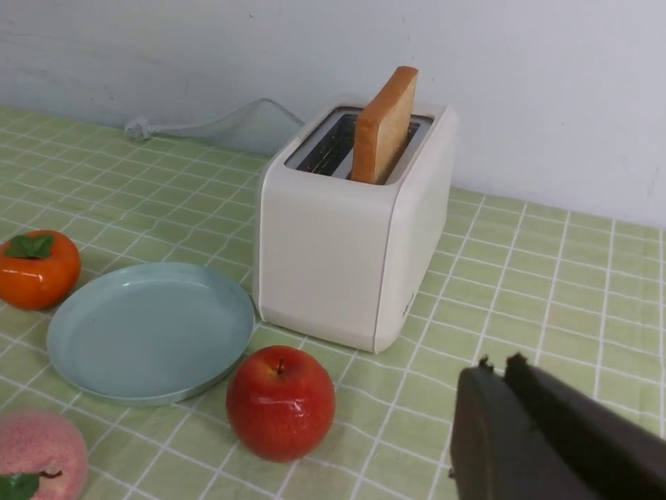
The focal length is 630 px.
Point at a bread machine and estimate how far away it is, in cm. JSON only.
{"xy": [357, 230], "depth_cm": 47.4}
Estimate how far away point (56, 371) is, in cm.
56.1
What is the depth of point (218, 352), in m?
0.56
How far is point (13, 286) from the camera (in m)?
0.60
